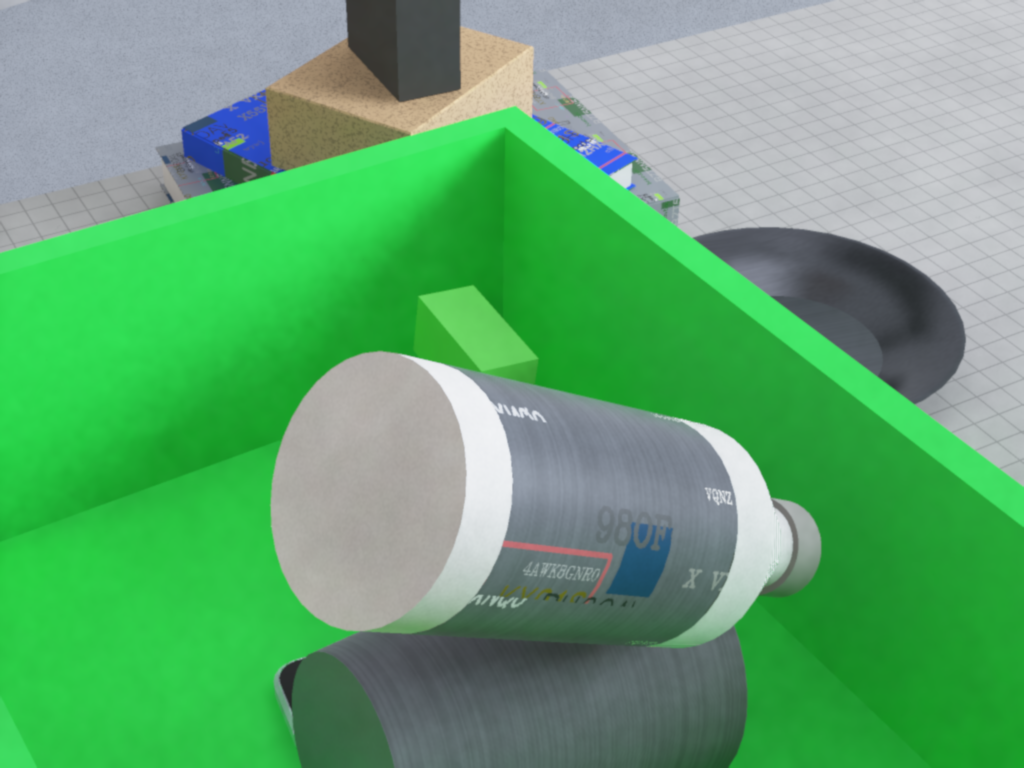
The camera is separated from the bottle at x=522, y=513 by 37 cm.
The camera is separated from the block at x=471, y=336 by 59 cm.
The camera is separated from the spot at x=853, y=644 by 57 cm.
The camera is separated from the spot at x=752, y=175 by 88 cm.
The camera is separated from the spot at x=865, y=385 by 53 cm.
